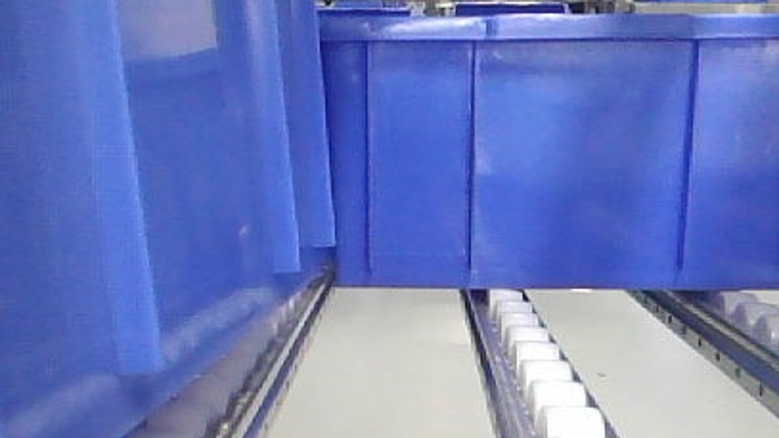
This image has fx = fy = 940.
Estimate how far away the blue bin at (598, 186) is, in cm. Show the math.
Real size ≈ 17.2 cm
Opposite edges: (598, 16), (598, 285)
Size in the image = 285 − 16 = 269 px
Distance = focal length × real size ÷ size in the image = 940 × 17.2 ÷ 269 = 60.1 cm
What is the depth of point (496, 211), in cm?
61.9
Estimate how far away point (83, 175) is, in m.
0.227
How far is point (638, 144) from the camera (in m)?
0.598
